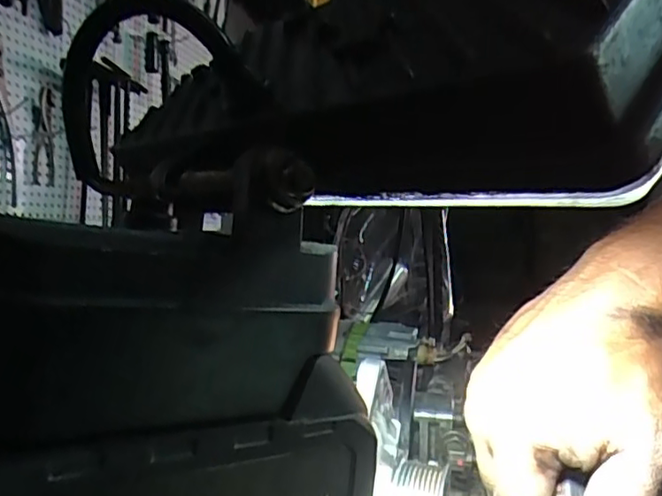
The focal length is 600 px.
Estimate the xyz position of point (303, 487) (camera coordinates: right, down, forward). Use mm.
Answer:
(-7, 61, 153)

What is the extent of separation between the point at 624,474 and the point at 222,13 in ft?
5.434

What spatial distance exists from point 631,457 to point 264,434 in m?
0.185

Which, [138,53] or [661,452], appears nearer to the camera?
[661,452]

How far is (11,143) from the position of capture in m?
0.888

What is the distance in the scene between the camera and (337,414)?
0.524 ft

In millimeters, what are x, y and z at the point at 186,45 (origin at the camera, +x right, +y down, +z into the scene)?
(-319, -446, 1335)

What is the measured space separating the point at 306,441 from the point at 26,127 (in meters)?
0.913

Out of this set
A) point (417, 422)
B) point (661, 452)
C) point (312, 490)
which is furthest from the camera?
point (417, 422)

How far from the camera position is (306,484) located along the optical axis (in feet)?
0.505

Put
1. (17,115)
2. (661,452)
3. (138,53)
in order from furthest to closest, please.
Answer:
(138,53)
(17,115)
(661,452)

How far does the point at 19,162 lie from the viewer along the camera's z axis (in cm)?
90.3

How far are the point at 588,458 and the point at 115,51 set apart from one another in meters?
1.125

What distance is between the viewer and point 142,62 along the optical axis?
3.993 feet

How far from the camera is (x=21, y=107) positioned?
0.900 m

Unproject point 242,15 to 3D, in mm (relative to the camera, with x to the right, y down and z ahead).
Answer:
(-272, -709, 1847)

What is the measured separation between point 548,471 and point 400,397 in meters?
0.355

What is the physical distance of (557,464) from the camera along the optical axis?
0.269 metres

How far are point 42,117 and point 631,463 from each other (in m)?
0.939

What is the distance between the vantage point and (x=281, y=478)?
0.149m

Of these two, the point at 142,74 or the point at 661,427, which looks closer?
the point at 661,427

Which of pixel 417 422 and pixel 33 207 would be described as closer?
pixel 417 422

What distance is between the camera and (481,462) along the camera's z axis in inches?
11.85
